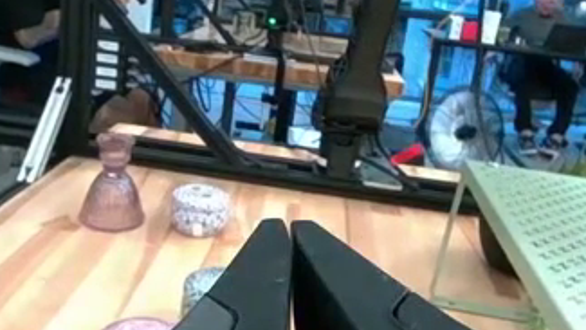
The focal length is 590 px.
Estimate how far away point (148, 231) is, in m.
0.607
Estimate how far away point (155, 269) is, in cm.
53.7
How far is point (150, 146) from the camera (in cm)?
81.5
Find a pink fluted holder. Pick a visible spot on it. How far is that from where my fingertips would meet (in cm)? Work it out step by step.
Where the fingertips would meet: at (300, 252), depth ≈ 10.9 cm
Pink fluted holder: at (112, 206), depth ≈ 60.0 cm
Ahead = object depth − fingertip depth = 60.0 − 10.9 = 49.1 cm
Right of the fingertips ≈ -14.5 cm
Down from the fingertips ≈ 3.6 cm
Distance = √(ahead² + right² + down²) = √(49.1² + (-14.5)² + 3.6²) = 51.3 cm
